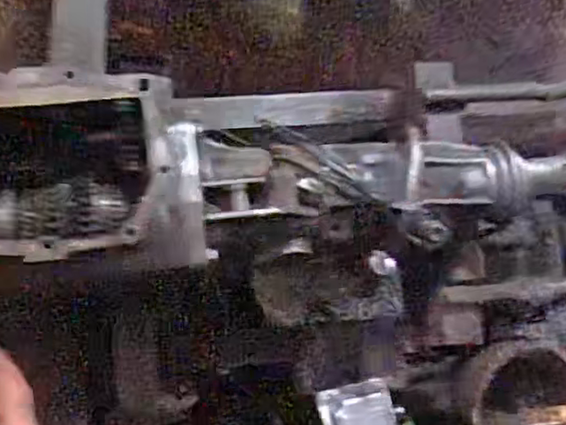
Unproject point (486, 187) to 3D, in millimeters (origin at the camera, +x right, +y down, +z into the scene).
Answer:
(183, -21, 601)

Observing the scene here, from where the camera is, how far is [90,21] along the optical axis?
2.338 feet

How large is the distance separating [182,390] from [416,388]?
0.257 m

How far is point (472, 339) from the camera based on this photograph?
664 mm

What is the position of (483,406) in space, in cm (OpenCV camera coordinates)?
(20.6, 20.1, 66.6)

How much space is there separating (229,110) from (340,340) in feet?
0.998

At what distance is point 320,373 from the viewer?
2.333 ft

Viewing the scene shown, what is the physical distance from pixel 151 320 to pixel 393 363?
0.883ft

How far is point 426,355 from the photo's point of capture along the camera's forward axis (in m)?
0.681

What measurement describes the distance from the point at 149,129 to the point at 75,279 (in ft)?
0.757

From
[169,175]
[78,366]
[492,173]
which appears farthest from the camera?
[78,366]

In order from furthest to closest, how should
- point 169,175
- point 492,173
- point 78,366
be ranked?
point 78,366
point 492,173
point 169,175

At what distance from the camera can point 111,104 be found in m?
0.548

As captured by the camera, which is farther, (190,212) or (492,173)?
(492,173)

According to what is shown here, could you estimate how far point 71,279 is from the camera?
66.4 cm

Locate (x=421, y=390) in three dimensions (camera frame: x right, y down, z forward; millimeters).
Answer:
(147, 191, 684)

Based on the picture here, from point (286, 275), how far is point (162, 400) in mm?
198

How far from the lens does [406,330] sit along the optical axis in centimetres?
68.7

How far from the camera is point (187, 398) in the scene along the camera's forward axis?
70.6cm

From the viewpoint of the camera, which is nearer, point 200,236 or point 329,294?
point 200,236

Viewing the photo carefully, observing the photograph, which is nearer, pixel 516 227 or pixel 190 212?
pixel 190 212

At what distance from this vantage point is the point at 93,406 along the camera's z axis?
0.670m

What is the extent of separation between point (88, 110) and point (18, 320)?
235 mm
